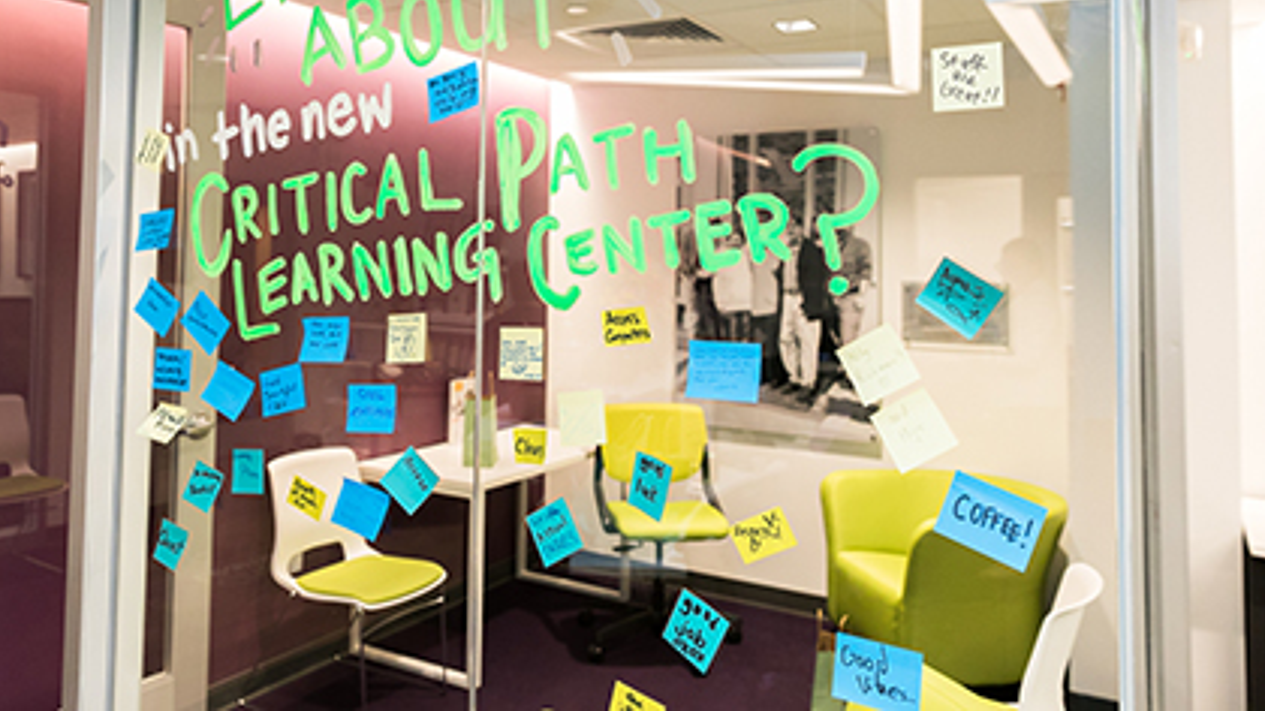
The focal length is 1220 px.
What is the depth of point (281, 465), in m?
4.247
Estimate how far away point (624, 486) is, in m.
3.482
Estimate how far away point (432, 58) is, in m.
3.922
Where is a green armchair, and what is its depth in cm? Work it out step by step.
Location: (932, 573)
Edges: (823, 501), (1034, 640)
Span in pixels = √((1034 - 823)² + (640 - 501)²) = 253 px
Real span ≈ 63.8 cm
Distance = focal length · real span / span in pixels = 1220 · 63.8 / 253 = 307.7 cm
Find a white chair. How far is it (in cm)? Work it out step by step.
Location: (356, 561)
Edges: (275, 459), (444, 685)
Span in pixels = √((444 - 275)² + (685 - 459)²) = 282 px
Real span ≈ 92.8 cm
Distance = focal length · real span / span in pixels = 1220 · 92.8 / 282 = 401.5 cm
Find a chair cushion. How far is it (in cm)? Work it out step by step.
Location: (371, 579)
Edges: (296, 582), (444, 573)
Span in pixels = √((444 - 296)² + (582 - 573)²) = 148 px
Real span ≈ 48.0 cm
Distance = focal length · real span / span in pixels = 1220 · 48.0 / 148 = 395.7 cm
